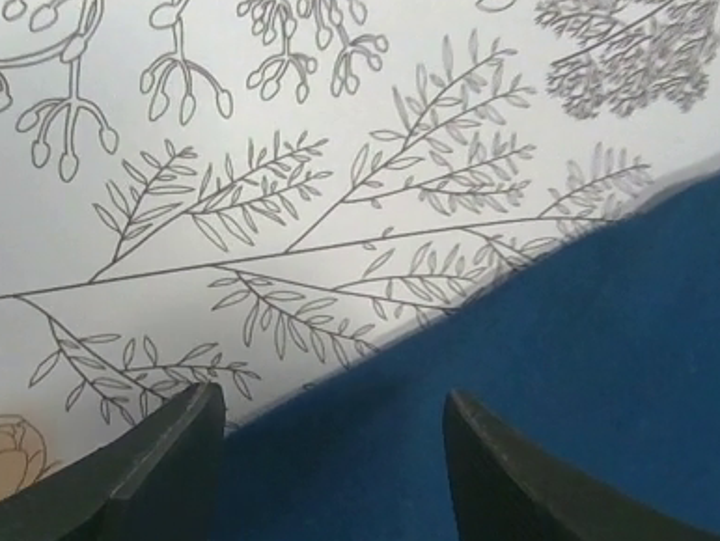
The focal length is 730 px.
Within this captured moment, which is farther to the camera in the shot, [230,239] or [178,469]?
[230,239]

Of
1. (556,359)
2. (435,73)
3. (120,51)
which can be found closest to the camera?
(120,51)

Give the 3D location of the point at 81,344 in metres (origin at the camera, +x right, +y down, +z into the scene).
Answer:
(-0.056, 0.015, 0.144)

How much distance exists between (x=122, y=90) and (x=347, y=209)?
0.051 metres

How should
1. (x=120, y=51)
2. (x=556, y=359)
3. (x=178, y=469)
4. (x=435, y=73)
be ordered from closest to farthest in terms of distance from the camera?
(x=178, y=469) < (x=120, y=51) < (x=435, y=73) < (x=556, y=359)

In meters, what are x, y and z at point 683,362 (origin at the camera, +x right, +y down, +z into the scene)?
(0.087, 0.025, 0.197)

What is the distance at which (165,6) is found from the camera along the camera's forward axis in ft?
0.460

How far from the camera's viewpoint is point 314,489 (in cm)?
16.6

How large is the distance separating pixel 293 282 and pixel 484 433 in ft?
0.195

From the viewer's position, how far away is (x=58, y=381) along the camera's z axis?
143mm

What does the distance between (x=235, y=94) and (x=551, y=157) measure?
0.075m

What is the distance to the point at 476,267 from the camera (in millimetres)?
172

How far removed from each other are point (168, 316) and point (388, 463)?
63 mm

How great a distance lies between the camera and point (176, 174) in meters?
0.145

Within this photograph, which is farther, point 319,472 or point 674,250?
point 674,250

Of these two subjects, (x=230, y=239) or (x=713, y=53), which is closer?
(x=230, y=239)

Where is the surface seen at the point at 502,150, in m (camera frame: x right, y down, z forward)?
(0.032, -0.027, 0.170)

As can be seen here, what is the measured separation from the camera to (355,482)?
169 mm

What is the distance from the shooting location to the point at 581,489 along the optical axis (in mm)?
91

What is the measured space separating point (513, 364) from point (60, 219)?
0.355ft

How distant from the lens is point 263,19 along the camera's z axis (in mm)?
147

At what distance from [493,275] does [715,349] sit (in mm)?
73

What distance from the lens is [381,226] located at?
16.2 centimetres
